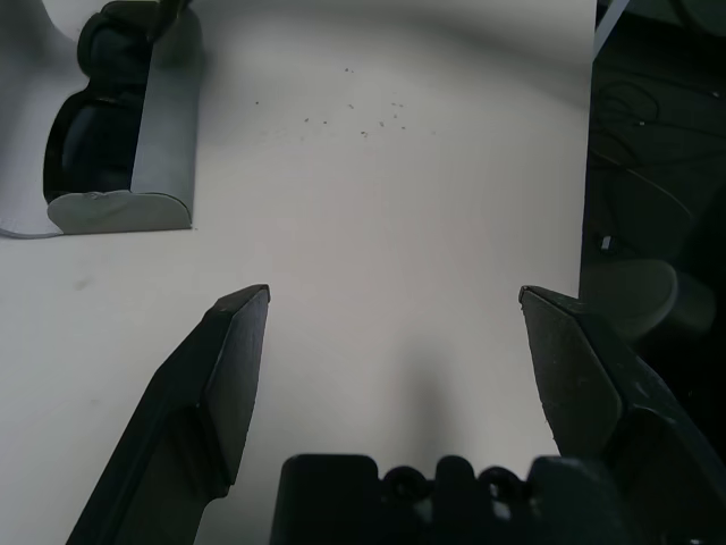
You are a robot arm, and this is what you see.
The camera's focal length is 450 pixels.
1. How far back from the lens is the surface at [663, 87]?
[a] 883 millimeters
[b] 3586 millimeters
[c] 1779 millimeters
[c] 1779 millimeters
2. Given the surface at [593, 31] and the surface at [170, 298], return the one farther from the camera.
[a] the surface at [593, 31]
[b] the surface at [170, 298]
[a] the surface at [593, 31]
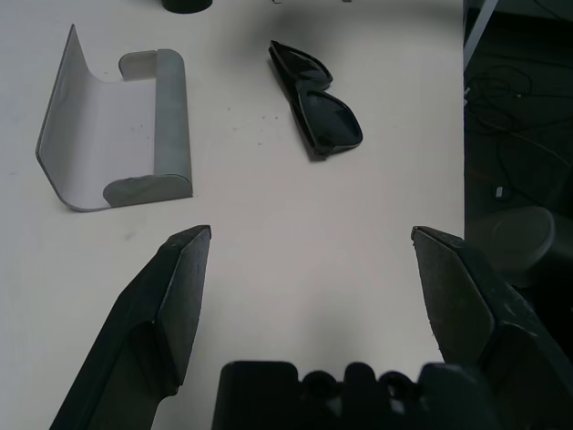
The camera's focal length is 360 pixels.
3. How far back from the lens is the surface at [99, 109]?
[a] 296 millimeters
[b] 29 millimeters
[c] 137 millimeters
[d] 63 millimeters
[a] 296 millimeters
4. Given the surface at [237, 14] and the surface at [1, 326], return the one farther from the camera.
[a] the surface at [1, 326]
[b] the surface at [237, 14]
[b] the surface at [237, 14]
